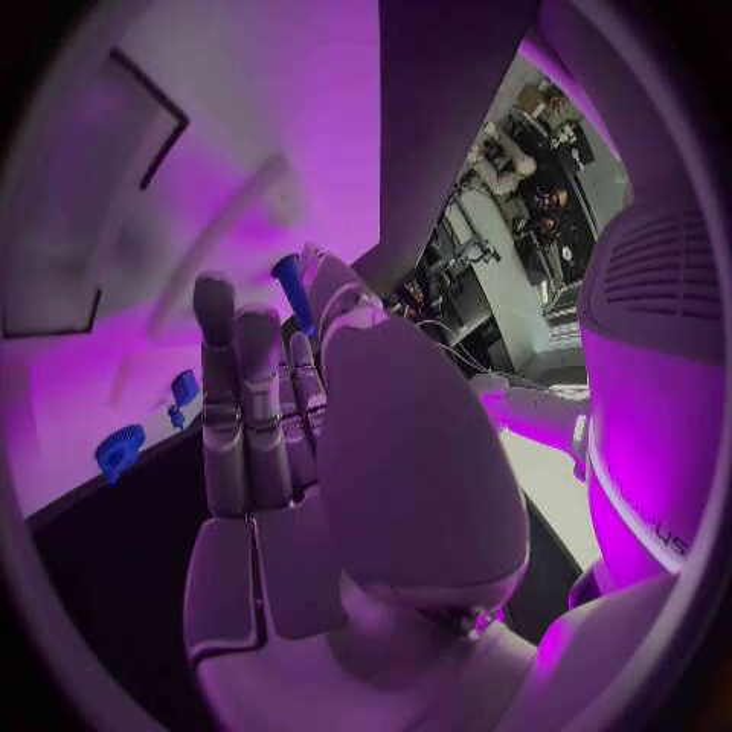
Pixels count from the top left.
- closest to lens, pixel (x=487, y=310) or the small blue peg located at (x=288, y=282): The small blue peg located at (x=288, y=282)
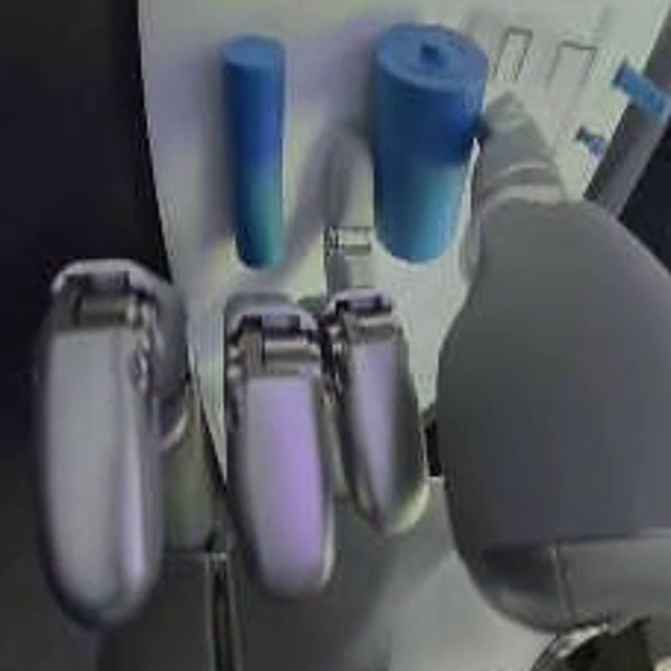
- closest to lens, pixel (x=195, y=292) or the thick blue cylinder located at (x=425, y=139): The thick blue cylinder located at (x=425, y=139)
